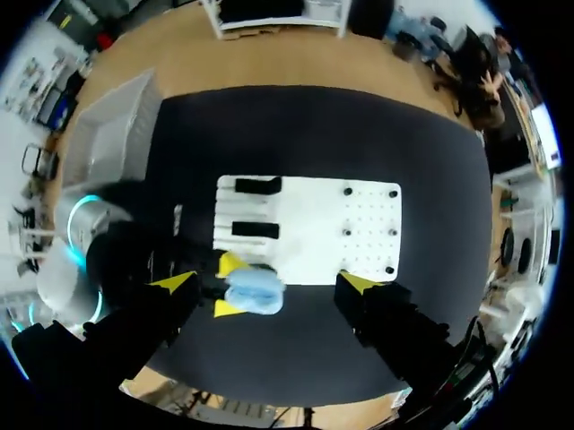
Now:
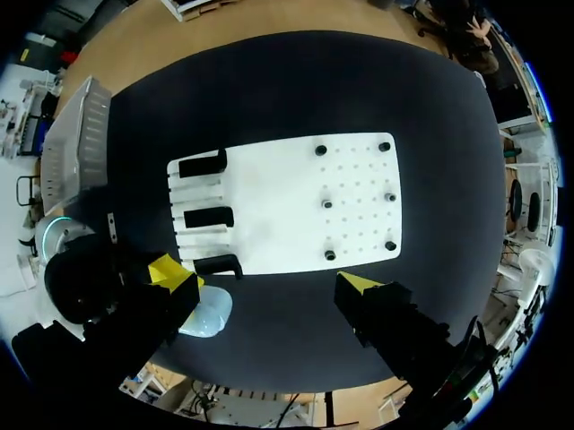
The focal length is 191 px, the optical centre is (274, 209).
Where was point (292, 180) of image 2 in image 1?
[324, 211]
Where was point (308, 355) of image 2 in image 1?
[309, 363]
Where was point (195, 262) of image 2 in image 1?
hidden
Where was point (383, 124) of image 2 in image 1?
[394, 176]
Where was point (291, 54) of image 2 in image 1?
[334, 108]
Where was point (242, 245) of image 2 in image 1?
[276, 256]
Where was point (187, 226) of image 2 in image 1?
[233, 234]
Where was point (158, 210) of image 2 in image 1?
[202, 216]
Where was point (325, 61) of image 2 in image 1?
[358, 119]
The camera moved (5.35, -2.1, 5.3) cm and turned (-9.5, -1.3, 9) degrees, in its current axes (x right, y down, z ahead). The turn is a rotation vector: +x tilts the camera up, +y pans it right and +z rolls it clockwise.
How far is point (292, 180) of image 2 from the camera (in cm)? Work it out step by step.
Same point in image 1: (324, 211)
Lens distortion: small
With the camera's turn undone = (324, 211) rotated by (9.5, 1.3, -9) degrees = (327, 171)
Shift in x = 327 − 292 = 35 px
Pixels from centre = 327 − 274 = 53 px
Depth = (focal length × move right − pixels from centre × move ahead) ÷ shift = (191 × 5.35 − 53 × 5.3) ÷ 35 = (1021.85 − 280.9) ÷ 35 = 740.95 ÷ 35 = 21.2 cm
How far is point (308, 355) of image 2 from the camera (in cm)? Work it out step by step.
Same point in image 1: (309, 363)
Lens distortion: too large to triangulate
Estimated depth ≈ 24.2 cm
